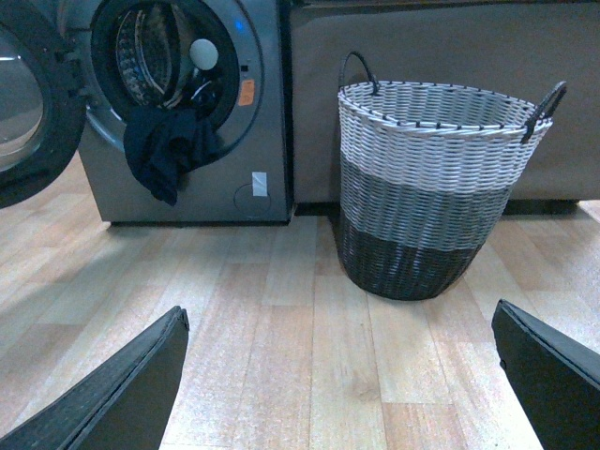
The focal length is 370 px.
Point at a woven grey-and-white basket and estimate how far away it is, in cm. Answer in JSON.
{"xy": [436, 155], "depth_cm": 69.6}
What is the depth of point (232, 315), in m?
0.862
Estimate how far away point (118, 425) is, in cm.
7.5
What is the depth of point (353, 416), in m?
0.638
